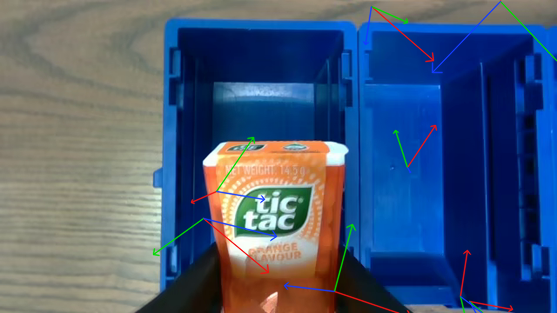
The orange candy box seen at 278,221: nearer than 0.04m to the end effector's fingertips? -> yes
